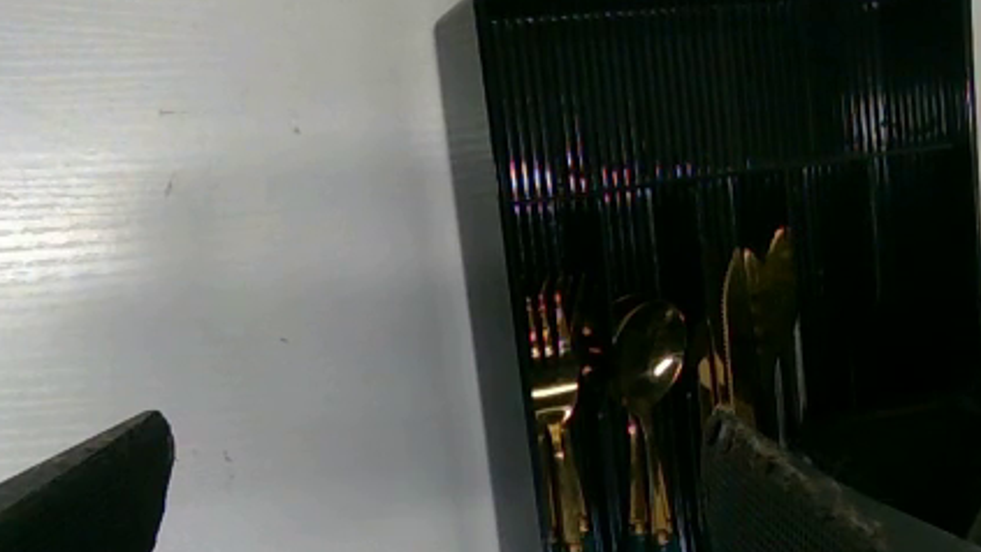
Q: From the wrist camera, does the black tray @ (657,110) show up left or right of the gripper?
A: Right
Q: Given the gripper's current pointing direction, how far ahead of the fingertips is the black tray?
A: ~228 mm
